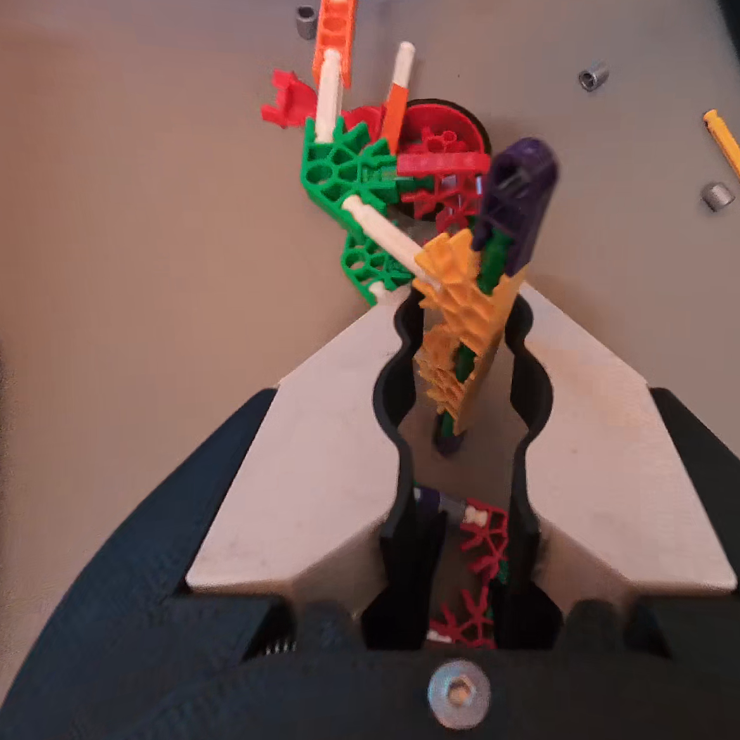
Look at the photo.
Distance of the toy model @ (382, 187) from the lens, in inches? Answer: Approximately 5.4 inches.
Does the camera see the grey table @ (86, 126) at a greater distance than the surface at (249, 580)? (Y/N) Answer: Y
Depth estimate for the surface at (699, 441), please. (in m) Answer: It's roughly 0.075 meters from the lens.
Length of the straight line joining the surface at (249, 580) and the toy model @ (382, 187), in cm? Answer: About 10.3 centimeters, straight-line.
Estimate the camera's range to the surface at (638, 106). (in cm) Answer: Maybe 20.5 centimeters.
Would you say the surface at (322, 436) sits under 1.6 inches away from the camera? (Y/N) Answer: N
